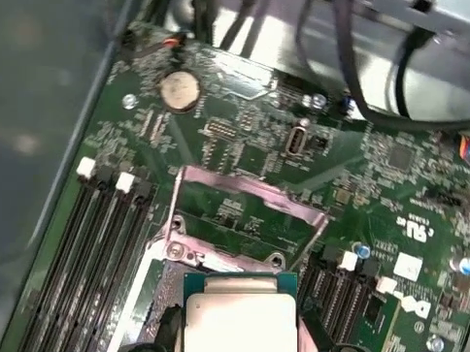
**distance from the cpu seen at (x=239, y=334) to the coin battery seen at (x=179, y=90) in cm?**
About 12.1 centimeters.

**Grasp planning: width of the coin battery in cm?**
About 2.1 centimeters.

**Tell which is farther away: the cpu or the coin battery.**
The coin battery.

